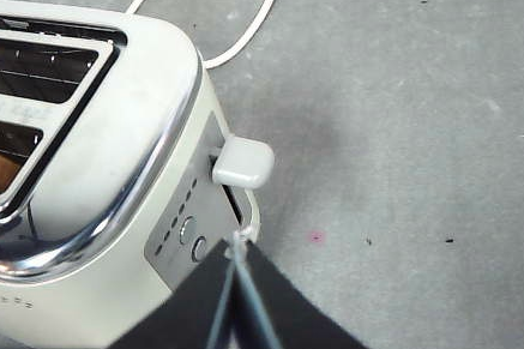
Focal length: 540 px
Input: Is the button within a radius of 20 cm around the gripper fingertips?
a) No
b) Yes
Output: b)
